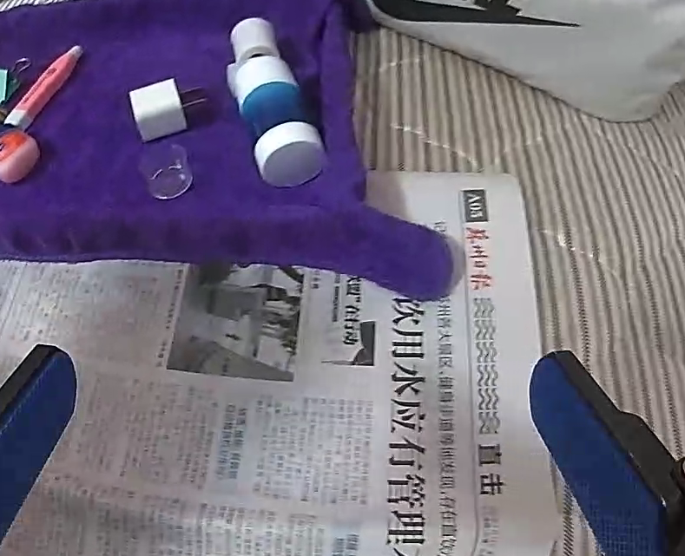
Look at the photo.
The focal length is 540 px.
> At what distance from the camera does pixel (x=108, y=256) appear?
Approximately 264 mm.
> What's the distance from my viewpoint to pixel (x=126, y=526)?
Looks like 201 mm.
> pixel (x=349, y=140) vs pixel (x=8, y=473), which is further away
Pixel (x=349, y=140) is further.
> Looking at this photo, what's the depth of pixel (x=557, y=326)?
It's roughly 256 mm from the lens.
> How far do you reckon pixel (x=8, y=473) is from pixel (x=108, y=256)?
About 205 mm, straight-line.
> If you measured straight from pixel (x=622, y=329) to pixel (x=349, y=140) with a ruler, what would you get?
Looks like 177 mm.
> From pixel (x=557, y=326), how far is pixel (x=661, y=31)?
Roughly 188 mm.
